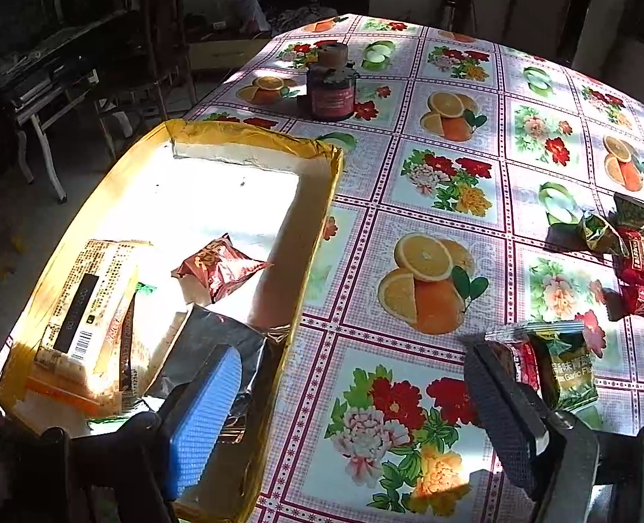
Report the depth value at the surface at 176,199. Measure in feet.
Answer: Measured from the camera, the surface at 176,199 is 1.0 ft away.
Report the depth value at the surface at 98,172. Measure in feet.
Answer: Measured from the camera, the surface at 98,172 is 5.3 ft away.
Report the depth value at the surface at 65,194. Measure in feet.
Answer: Measured from the camera, the surface at 65,194 is 4.9 ft away.
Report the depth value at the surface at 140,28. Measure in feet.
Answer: Measured from the camera, the surface at 140,28 is 3.4 ft away.
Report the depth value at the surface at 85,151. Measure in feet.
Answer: Measured from the camera, the surface at 85,151 is 5.7 ft away.
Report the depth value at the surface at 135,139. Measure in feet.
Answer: Measured from the camera, the surface at 135,139 is 5.7 ft away.
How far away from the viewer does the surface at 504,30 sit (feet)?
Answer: The distance from the camera to the surface at 504,30 comes out to 5.3 ft.
